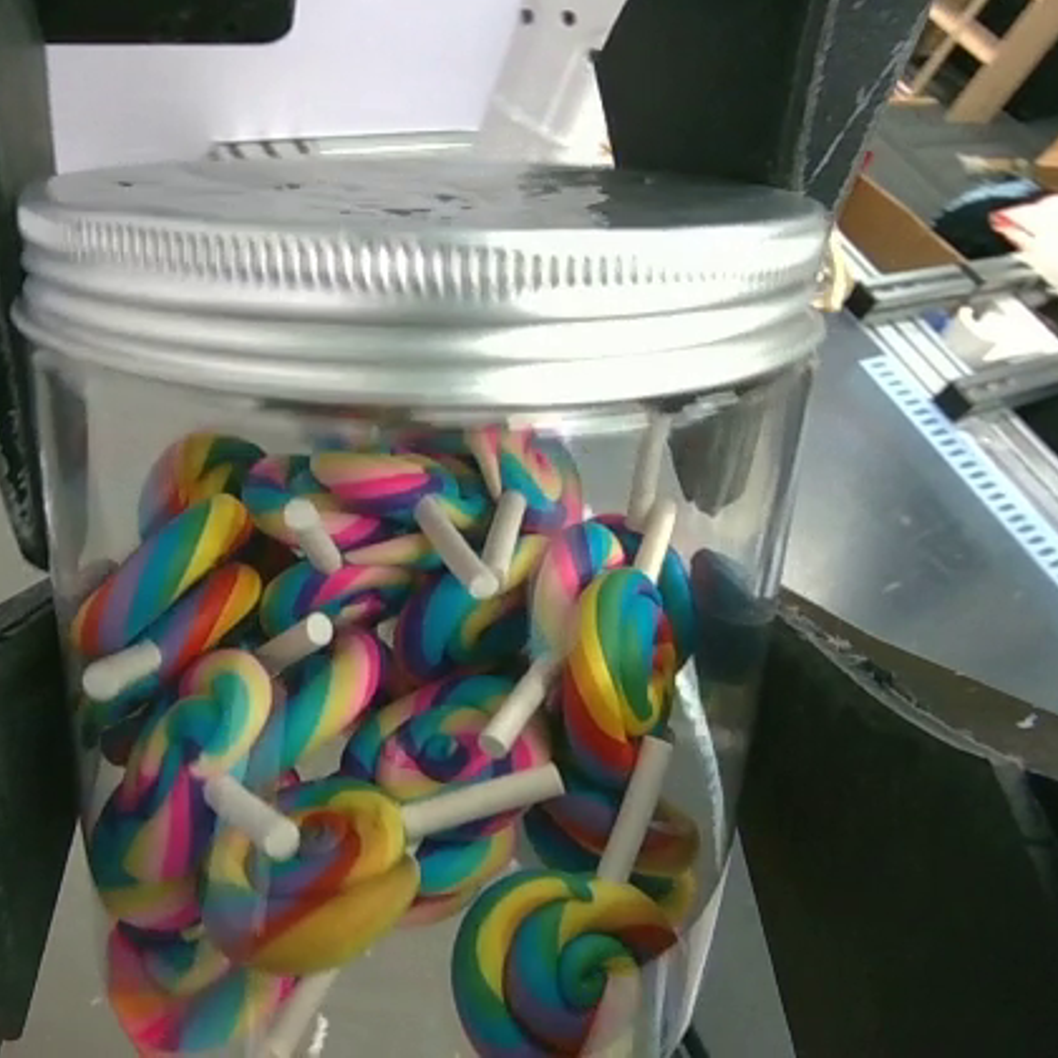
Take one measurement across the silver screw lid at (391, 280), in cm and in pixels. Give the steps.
Actual size ≈ 7.2 cm
Endpoints: (29, 274), (812, 289)
Size in pixels = √((812 − 29)² + (289 − 274)²) = 783 px
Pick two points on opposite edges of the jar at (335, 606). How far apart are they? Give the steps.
Actual size ≈ 7.8 cm
Endpoints: (58, 603), (771, 611)
Size in pixels = √((771 − 58)² + (611 − 603)²) = 713 px
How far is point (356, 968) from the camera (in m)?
0.095
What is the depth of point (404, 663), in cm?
8.8
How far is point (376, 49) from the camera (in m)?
0.795
